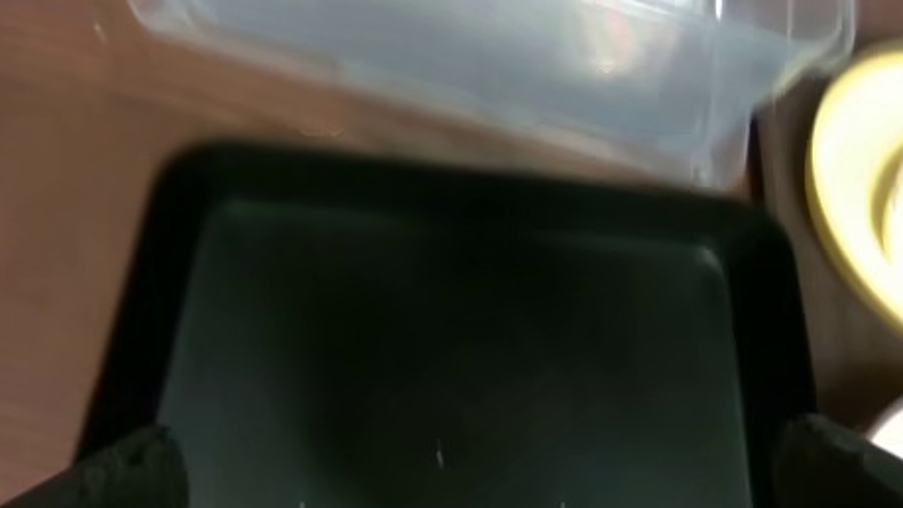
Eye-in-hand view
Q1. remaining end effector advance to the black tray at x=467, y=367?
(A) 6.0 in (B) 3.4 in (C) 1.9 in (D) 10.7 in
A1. A

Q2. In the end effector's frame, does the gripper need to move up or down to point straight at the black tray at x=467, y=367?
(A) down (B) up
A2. A

